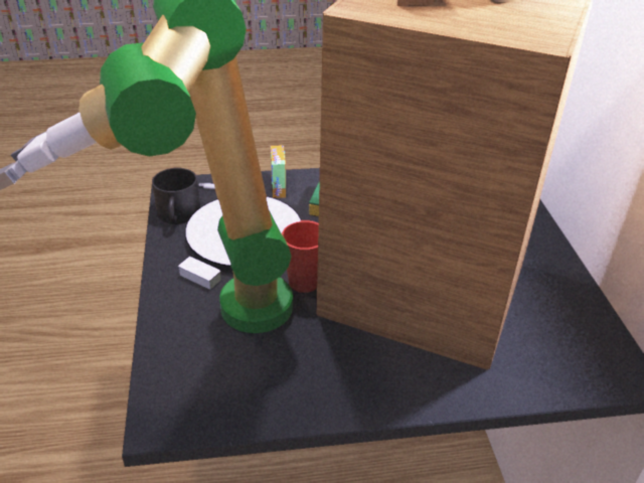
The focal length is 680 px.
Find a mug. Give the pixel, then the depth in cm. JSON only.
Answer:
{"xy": [176, 201], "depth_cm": 136.8}

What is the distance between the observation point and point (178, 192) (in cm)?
135.6

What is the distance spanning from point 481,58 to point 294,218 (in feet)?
2.13

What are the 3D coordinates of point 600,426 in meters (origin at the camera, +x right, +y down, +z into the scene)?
(0.536, 0.356, 1.309)

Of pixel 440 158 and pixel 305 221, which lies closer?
pixel 440 158

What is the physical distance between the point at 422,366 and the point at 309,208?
0.46 metres

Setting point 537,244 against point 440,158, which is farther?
point 537,244

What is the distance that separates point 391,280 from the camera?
1083 mm

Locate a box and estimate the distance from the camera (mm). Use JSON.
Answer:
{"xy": [278, 171], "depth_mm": 1441}

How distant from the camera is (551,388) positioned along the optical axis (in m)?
1.08

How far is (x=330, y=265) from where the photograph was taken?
111.8 centimetres

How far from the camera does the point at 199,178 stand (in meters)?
1.54

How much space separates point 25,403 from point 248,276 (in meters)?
1.26

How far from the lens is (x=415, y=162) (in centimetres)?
94.0

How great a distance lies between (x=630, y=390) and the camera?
1.08 m

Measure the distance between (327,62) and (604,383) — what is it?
67.4cm

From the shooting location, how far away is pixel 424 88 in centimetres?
87.0

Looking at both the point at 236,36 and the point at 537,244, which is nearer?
the point at 236,36

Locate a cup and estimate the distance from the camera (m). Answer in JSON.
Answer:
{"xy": [302, 258], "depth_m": 1.184}

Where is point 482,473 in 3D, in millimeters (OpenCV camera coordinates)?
(438, 632, 1852)

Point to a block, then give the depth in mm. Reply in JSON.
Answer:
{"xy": [199, 273], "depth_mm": 1249}
